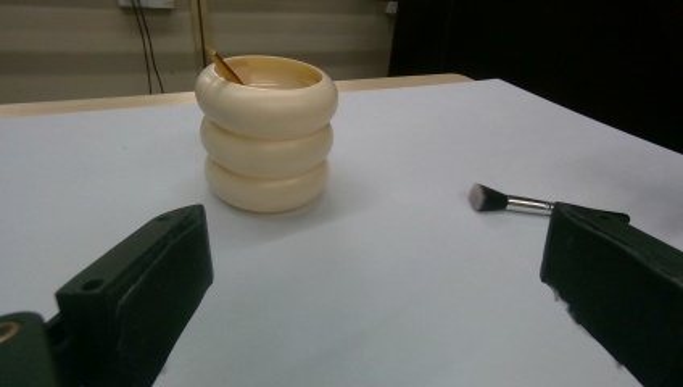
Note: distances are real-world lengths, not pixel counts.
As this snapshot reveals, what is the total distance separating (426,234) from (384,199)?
5.2 centimetres

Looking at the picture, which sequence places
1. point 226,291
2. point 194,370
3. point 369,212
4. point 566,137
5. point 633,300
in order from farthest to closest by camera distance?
point 566,137 → point 369,212 → point 226,291 → point 194,370 → point 633,300

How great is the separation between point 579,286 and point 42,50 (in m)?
1.507

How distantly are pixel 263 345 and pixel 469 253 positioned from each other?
16.5 centimetres

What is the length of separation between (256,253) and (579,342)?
0.213m

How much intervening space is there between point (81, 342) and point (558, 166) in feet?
1.517

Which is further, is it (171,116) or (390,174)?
(171,116)

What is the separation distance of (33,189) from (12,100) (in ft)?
4.016

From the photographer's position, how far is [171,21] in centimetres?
126.2

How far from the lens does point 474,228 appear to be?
29.4cm

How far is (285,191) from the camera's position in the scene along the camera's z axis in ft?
0.859

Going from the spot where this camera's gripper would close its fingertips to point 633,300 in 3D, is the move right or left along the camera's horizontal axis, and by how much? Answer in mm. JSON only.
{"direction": "right", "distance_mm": 42}

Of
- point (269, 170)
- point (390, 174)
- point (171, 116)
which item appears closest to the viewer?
point (269, 170)

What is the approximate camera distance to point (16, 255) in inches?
8.54

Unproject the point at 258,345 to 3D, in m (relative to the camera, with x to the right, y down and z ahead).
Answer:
(-0.045, 0.082, 0.188)

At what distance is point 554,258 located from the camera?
0.254 feet

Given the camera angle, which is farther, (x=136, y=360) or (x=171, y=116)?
(x=171, y=116)

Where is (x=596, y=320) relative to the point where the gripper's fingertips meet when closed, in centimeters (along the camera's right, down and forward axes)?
(4.1, 1.8, -4.5)

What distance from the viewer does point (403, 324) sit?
21.0 centimetres

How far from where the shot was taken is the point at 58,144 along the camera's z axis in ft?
1.048

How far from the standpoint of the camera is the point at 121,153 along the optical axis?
31.9cm

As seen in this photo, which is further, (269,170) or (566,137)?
(566,137)

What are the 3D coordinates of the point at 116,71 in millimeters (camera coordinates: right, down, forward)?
(-804, -434, 1237)

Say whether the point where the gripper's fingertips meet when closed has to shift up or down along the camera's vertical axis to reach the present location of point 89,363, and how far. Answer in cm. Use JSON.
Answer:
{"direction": "down", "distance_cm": 2.0}

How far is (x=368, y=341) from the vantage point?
198 mm

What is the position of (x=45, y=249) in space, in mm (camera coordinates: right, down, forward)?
(-191, 36, 223)

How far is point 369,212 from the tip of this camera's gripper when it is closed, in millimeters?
181
